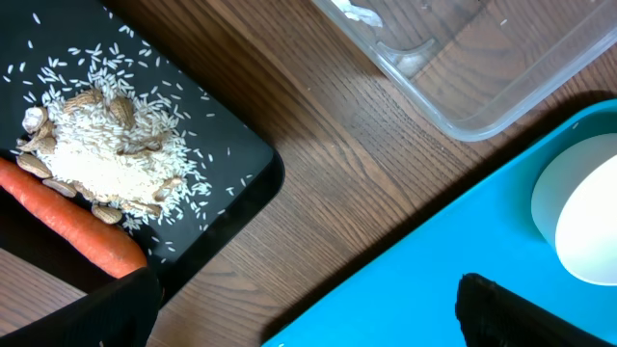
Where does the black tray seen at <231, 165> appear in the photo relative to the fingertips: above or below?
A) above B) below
A)
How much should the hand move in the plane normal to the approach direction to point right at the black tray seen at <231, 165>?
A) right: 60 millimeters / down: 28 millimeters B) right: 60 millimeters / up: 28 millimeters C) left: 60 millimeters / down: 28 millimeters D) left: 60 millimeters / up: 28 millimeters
C)
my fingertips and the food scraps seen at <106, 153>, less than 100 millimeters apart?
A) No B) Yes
A)
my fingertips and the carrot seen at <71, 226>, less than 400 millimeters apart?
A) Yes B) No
A)
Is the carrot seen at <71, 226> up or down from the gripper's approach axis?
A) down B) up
A)
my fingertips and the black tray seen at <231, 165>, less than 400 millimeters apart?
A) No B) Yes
B)
